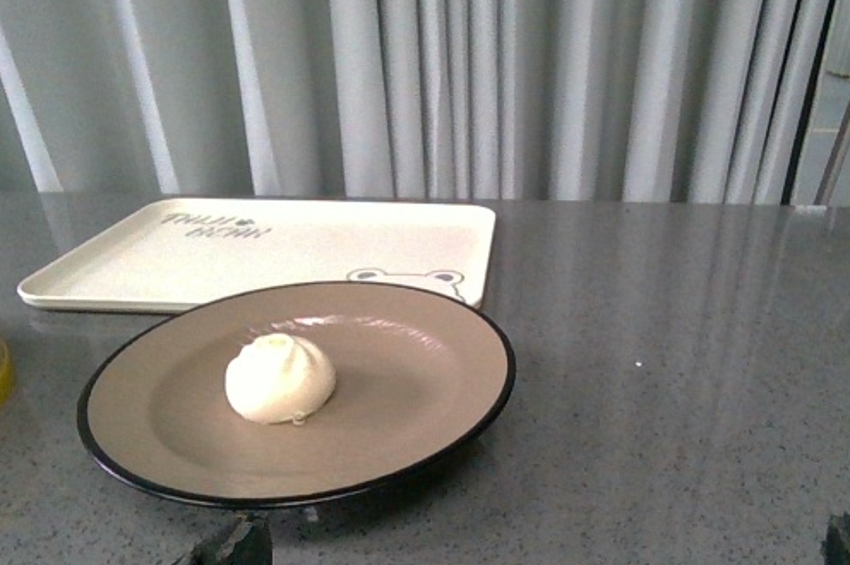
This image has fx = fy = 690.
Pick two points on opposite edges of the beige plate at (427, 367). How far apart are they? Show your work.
True span ≈ 21.5 cm
Edge pixels: (79, 431), (512, 358)
Apparent span = √((512 − 79)² + (431 − 358)²) = 439 px
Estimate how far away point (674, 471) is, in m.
0.365
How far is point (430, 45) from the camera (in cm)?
71.0
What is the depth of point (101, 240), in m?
0.647
